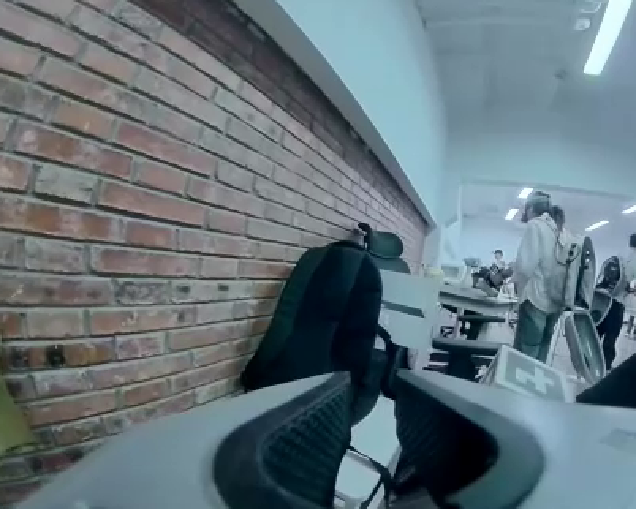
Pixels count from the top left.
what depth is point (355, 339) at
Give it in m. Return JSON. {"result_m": 0.610}
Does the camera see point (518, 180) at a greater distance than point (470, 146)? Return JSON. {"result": false}
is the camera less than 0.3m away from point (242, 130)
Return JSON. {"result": false}
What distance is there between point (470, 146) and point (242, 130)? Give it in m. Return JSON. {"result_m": 3.025}
